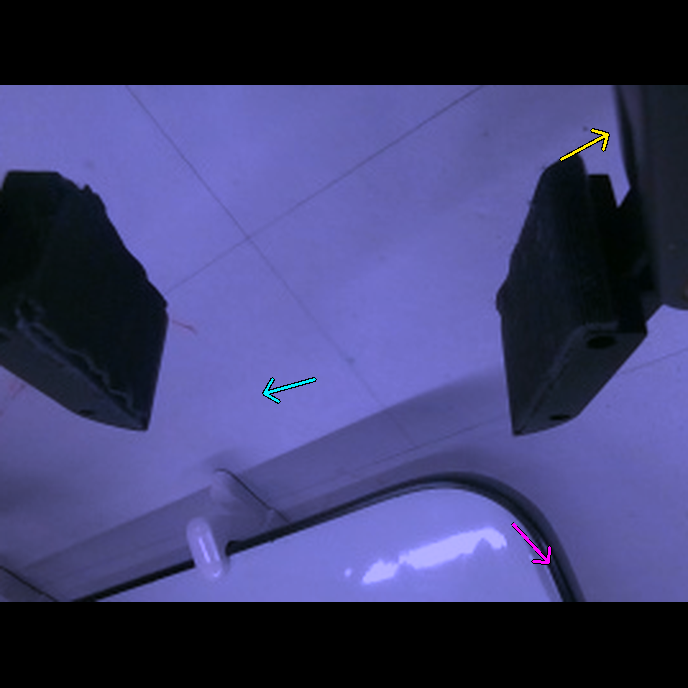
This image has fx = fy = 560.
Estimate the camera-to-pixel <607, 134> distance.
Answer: Around 12.6 cm.
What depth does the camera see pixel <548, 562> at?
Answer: Maybe 14.2 cm.
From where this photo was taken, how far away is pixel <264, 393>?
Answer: It's about 19.4 cm away.
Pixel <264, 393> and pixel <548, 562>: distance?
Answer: They're about 10.4 cm apart.
